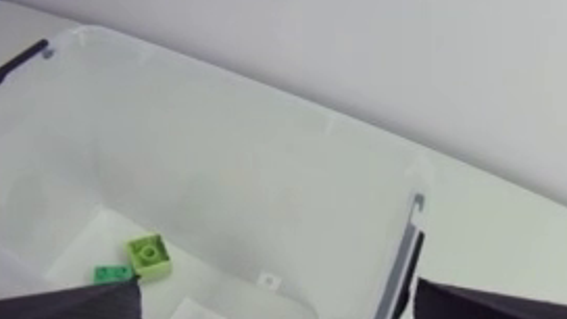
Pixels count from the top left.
**Question:** Measure how much further back the surface at 13,194 is relative to the surface at 451,307. (in m)
**Answer:** Approx. 0.232m.

